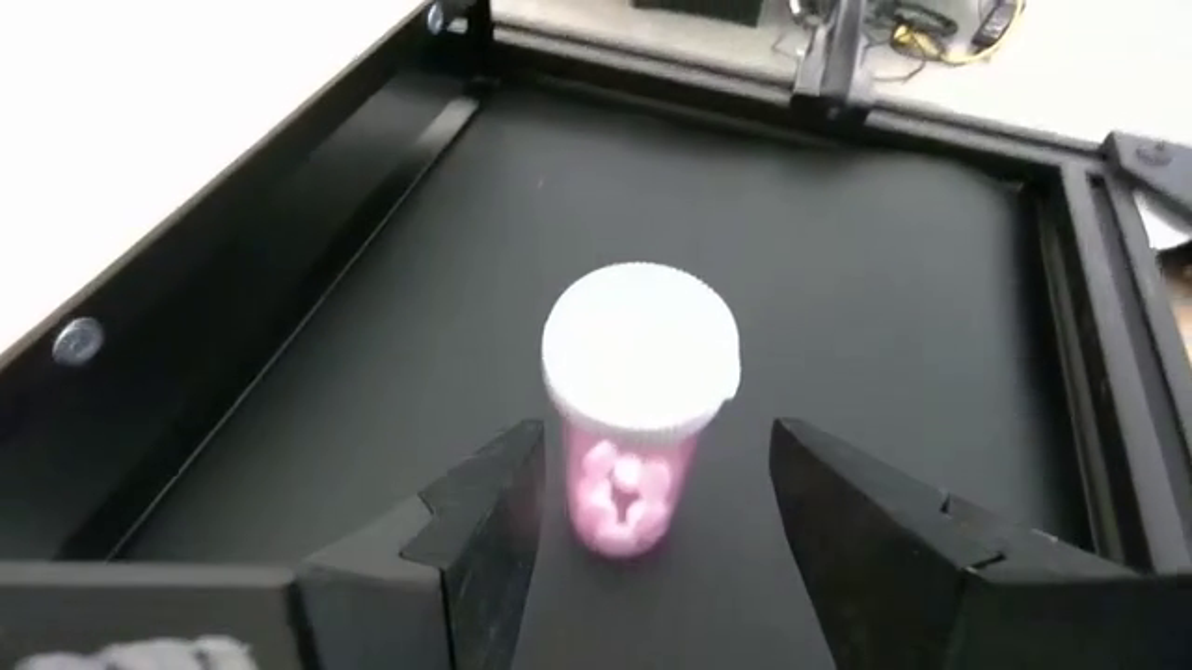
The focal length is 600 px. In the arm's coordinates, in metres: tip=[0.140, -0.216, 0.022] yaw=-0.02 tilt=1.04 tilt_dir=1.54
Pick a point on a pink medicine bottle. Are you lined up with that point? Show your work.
Pink medicine bottle: at (637, 432)
Spot straight below the gripper: (656, 439)
Error right in the picture: about -0.006 m
Error up in the picture: about -0.013 m
Picture right, in the arm's axes = (cos(yaw), sin(yaw)) = (cos(-0.02), sin(-0.02)) = (1.000, -0.020)
Picture up, in the arm's axes = (-sin(yaw), cos(yaw)) = (0.020, 1.000)
Move = error right * picture right + error up * picture up = -0.006 * (1.000, -0.020) + (-0.013) * (0.020, 1.000) = (-0.006, -0.013) m
Target = tip + move = (0.140, -0.216) + (-0.006, -0.013) = (0.134, -0.229) m
Length of the move = sqrt((-0.006)^2 + (-0.013)^2) = 0.014 m
Lined up (within 0.02 m)? 0.014 < 0.02, so yes
